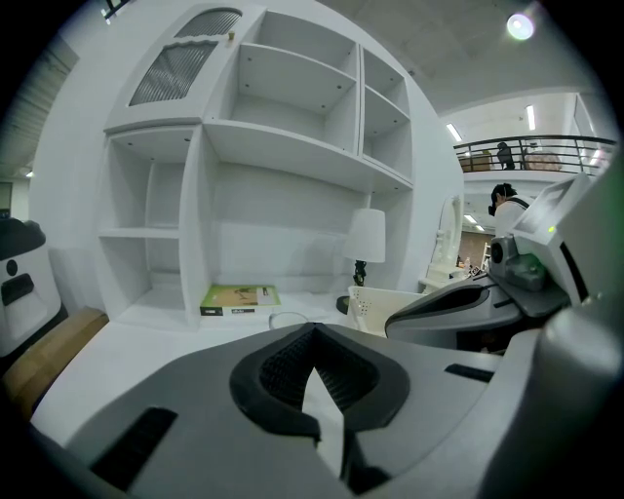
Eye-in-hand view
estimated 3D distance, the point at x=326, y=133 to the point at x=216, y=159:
0.438 m
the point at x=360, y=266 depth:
0.538 m
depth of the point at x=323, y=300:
0.604 m
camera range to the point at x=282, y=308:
0.481 m
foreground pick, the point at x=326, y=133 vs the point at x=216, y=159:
The point at x=216, y=159
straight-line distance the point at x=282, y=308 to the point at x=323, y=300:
0.194 m
